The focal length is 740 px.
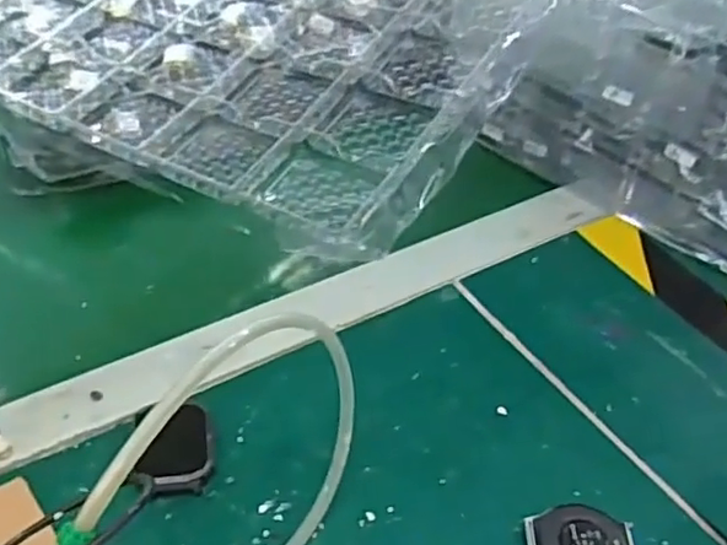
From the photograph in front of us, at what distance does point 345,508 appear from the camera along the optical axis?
0.352 meters

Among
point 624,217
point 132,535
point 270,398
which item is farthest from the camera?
point 624,217

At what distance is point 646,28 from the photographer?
0.514 metres

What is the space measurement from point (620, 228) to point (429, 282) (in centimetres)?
15.1

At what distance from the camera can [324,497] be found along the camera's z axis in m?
0.340

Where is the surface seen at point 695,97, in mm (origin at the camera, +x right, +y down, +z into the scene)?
(211, -106, 508)

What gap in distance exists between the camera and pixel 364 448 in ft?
1.243

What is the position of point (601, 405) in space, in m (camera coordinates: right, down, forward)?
(0.133, 0.078, 0.415)

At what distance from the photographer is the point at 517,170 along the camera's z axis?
588mm

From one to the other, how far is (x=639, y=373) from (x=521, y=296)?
0.286 ft

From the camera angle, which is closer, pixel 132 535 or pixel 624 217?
pixel 132 535

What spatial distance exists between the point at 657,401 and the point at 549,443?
7.1 cm

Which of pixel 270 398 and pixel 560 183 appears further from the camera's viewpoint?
pixel 560 183

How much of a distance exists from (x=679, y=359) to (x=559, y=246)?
113mm

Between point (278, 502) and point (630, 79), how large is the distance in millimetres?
372

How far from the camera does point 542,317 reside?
18.42 inches

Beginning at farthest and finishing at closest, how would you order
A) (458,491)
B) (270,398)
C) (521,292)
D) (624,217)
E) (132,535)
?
(624,217)
(521,292)
(270,398)
(458,491)
(132,535)

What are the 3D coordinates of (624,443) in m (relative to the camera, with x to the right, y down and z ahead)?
(0.140, 0.095, 0.395)

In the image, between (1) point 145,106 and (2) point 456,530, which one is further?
(1) point 145,106

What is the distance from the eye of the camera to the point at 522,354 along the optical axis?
0.442 metres

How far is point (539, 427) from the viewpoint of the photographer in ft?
1.308

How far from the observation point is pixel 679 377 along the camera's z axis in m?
0.430

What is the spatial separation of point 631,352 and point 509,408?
92 mm
